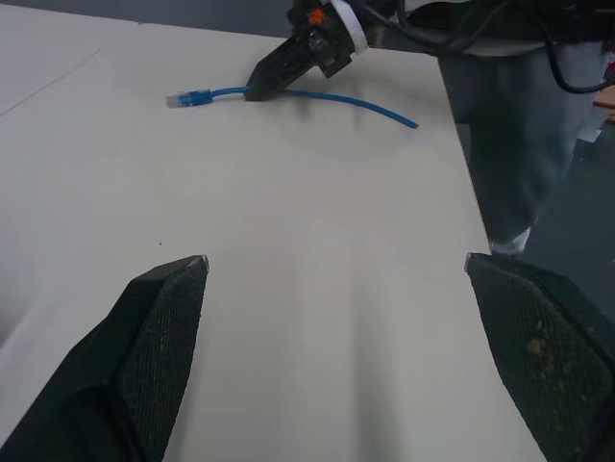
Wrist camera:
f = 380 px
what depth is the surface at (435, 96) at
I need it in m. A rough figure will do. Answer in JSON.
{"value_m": 0.41}
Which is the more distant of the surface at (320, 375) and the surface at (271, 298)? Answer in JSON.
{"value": "surface at (271, 298)"}
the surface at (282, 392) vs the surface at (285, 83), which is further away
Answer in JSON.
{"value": "surface at (285, 83)"}
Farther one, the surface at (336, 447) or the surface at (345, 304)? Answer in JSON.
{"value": "surface at (345, 304)"}
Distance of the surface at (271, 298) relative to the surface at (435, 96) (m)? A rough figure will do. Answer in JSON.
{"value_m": 0.32}
